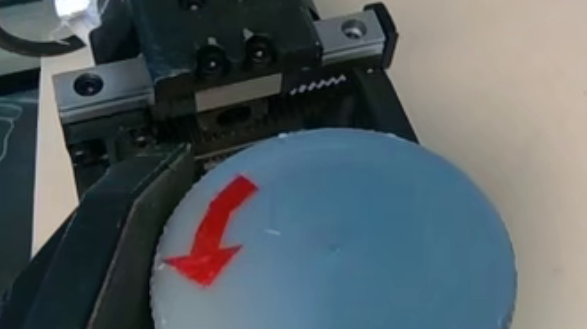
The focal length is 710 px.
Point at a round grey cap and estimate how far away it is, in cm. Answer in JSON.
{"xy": [337, 269], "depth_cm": 9.8}
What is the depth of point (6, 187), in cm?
114.4
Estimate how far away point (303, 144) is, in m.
0.11
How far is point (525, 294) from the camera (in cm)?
31.3
